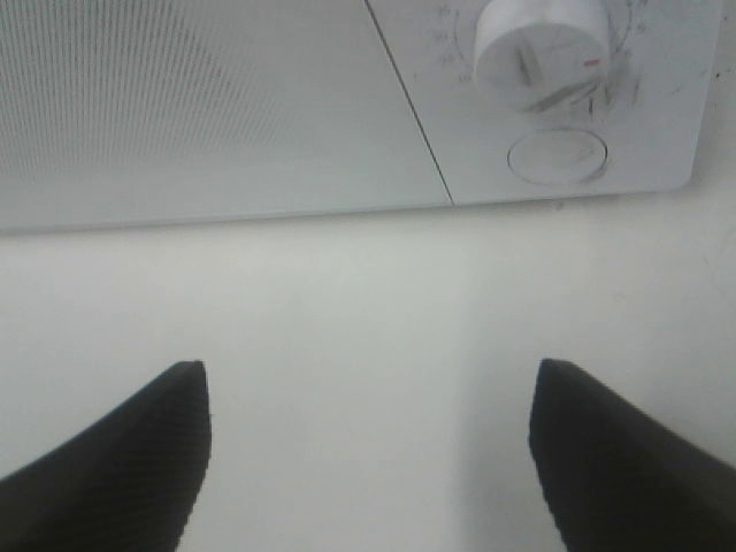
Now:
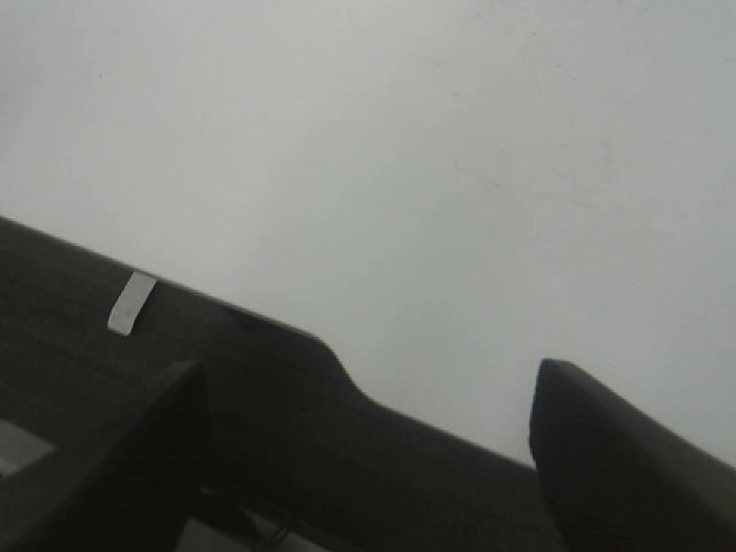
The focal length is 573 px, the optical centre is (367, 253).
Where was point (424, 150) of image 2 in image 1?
out of view
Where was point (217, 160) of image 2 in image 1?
out of view
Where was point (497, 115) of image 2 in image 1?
out of view
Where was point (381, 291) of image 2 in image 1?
out of view
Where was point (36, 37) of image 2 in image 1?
out of view
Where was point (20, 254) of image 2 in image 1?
out of view
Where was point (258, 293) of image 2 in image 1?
out of view
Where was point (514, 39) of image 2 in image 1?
[717, 357]
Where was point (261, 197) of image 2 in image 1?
out of view
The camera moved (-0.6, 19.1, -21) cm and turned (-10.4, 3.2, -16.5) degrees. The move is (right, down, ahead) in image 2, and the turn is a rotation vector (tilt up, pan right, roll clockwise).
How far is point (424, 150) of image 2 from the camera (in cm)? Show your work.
Same point in image 1: out of view, so can't triangulate
Estimated depth ≈ 40.8 cm
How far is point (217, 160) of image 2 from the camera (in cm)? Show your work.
Same point in image 1: out of view, so can't triangulate
Estimated depth ≈ 43.9 cm
